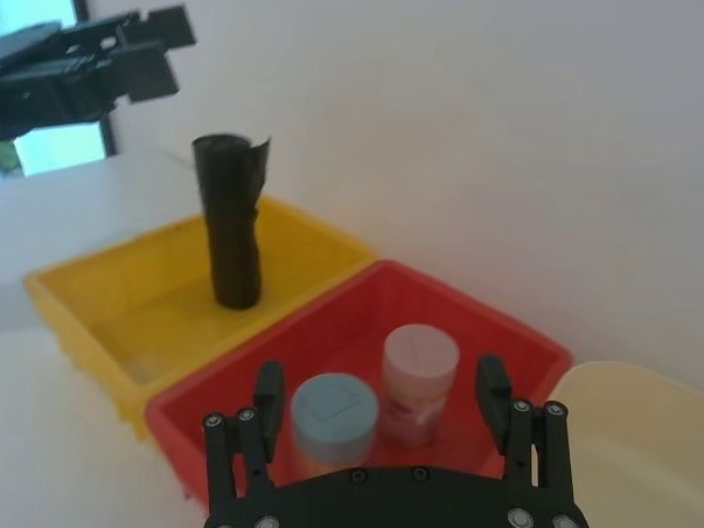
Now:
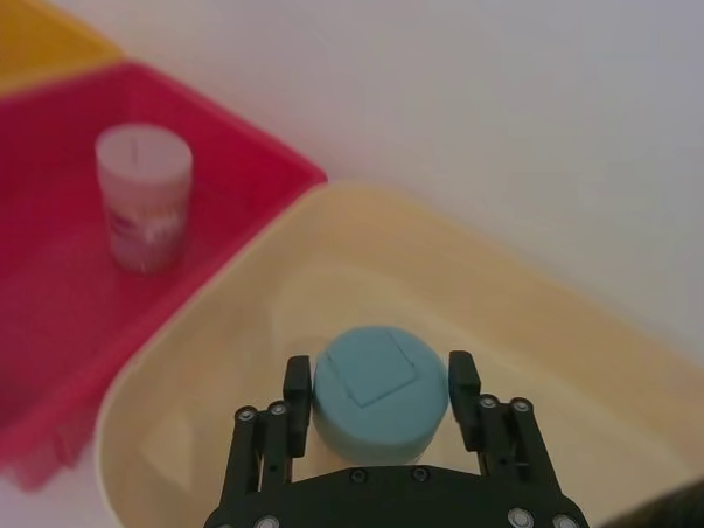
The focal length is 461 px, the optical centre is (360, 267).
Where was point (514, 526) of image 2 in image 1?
on the gripper
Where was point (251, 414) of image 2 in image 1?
on the gripper
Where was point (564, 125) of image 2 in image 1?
out of view
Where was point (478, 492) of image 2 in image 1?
on the gripper
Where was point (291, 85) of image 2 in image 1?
[478, 224]
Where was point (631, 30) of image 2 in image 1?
out of view
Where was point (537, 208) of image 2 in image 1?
out of view
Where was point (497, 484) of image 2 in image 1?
on the gripper
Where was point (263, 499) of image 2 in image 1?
on the gripper
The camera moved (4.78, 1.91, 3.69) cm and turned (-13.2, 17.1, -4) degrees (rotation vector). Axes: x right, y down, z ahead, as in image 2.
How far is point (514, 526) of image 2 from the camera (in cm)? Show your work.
Match in image 1: it moves with the camera, so can't triangulate
Depth ≈ 10.0 cm
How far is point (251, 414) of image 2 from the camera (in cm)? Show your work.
Match in image 1: it moves with the camera, so can't triangulate
Depth ≈ 14.6 cm
